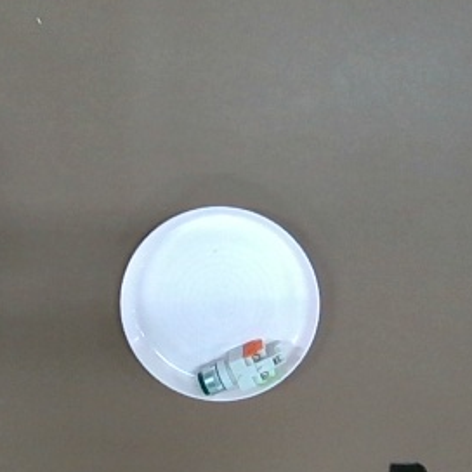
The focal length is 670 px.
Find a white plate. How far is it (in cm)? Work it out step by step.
Location: (219, 278)
Opposite edges: (120, 303), (318, 303)
Apparent size = 318 − 120 = 198 px
Actual size ≈ 18.3 cm
Depth = focal length × actual size / apparent size = 670 × 18.3 / 198 = 61.9 cm
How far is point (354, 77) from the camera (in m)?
0.605
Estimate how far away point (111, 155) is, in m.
0.619
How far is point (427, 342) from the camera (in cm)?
63.7
